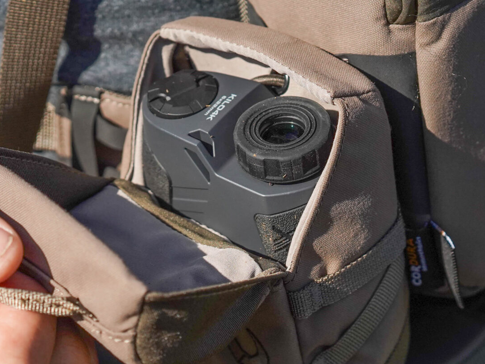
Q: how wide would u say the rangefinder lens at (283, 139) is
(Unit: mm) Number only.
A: 31
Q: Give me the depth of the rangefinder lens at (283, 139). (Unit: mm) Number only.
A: 393
